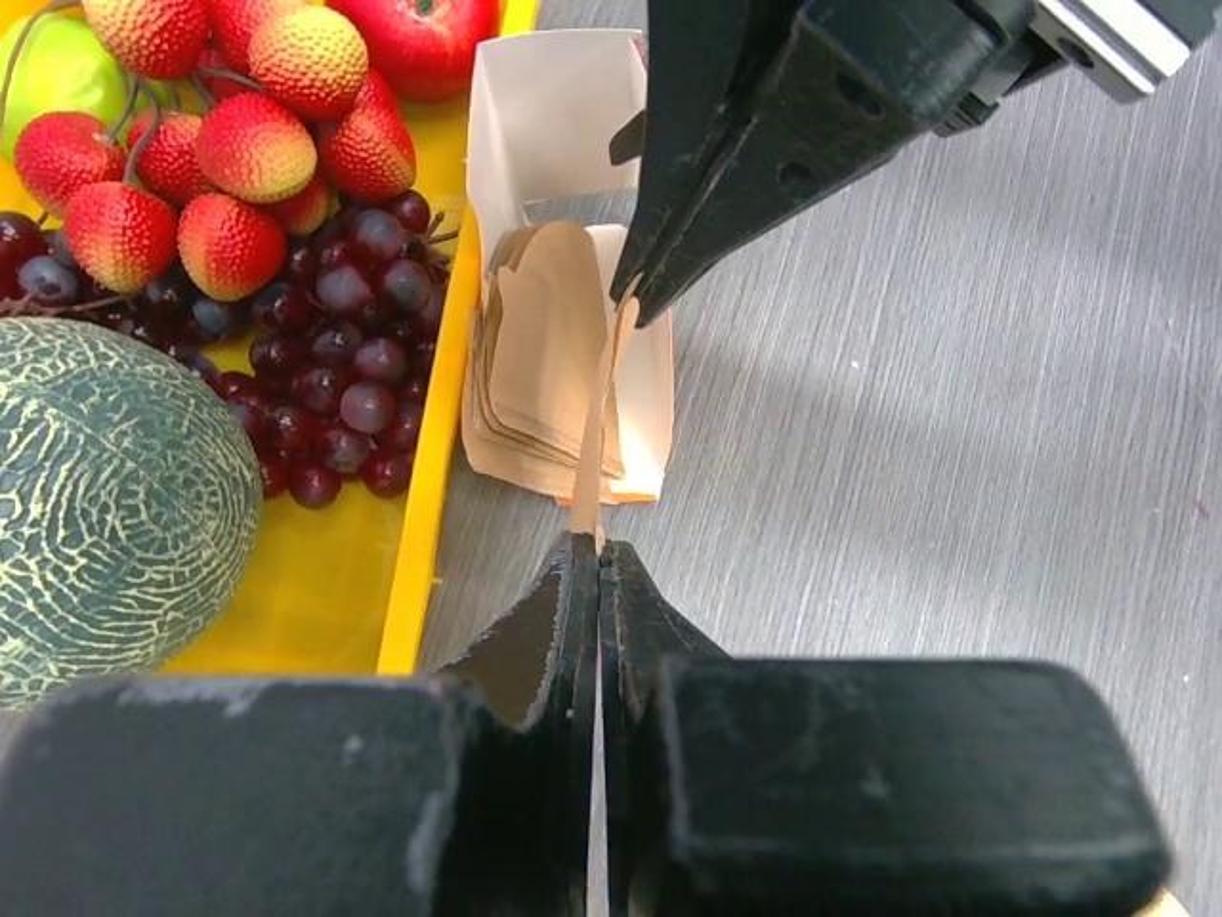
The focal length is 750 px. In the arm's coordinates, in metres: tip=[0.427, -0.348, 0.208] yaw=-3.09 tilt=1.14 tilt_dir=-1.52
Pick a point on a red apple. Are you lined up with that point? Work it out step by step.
Red apple: at (422, 42)
Where the gripper would land, going straight down: (597, 614)
Gap right in the picture ≈ -0.075 m
Gap up in the picture ≈ 0.237 m
Picture right, in the arm's axes = (cos(yaw), sin(yaw)) = (cos(-3.09), sin(-3.09)) = (-0.999, -0.052)
Picture up, in the arm's axes = (-sin(yaw), cos(yaw)) = (0.052, -0.999)
Move = gap right × picture right + gap up × picture up = -0.075 × (-0.999, -0.052) + 0.237 × (0.052, -0.999) = (0.087, -0.233) m
Target = tip + move = (0.427, -0.348) + (0.087, -0.233) = (0.514, -0.581) m
Distance to move = √(0.087² + (-0.233)²) = 0.249 m
Lined up (within 0.02 m)? 0.249 ≥ 0.02, so no
